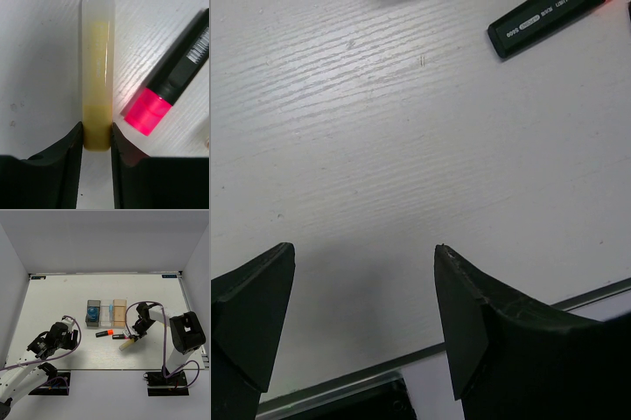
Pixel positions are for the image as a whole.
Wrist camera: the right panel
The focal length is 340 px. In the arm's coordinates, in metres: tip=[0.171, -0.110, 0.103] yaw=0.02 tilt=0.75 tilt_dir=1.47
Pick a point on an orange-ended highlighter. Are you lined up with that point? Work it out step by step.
Orange-ended highlighter: pixel (544, 23)
Where the gripper would land, going straight down: (353, 217)
Error right in the picture ≈ 0.122 m
Error up in the picture ≈ 0.129 m
Picture right, in the arm's axes = (cos(yaw), sin(yaw)) = (cos(0.02), sin(0.02)) = (1.000, 0.020)
Picture up, in the arm's axes = (-sin(yaw), cos(yaw)) = (-0.020, 1.000)
Move = error right × picture right + error up × picture up = 0.122 × (1.000, 0.020) + 0.129 × (-0.020, 1.000) = (0.119, 0.131) m
Goal = tip + move = (0.171, -0.110) + (0.119, 0.131) = (0.290, 0.021) m
Length of the move = √(0.119² + 0.131²) = 0.177 m
Lined up (within 0.02 m)? 0.177 ≥ 0.02, so no
